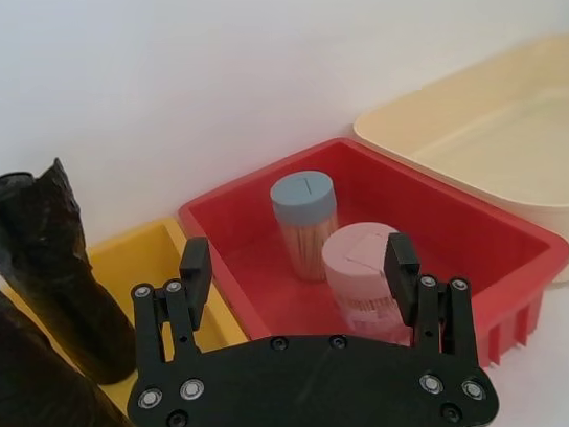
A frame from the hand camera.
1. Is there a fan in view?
Nope.
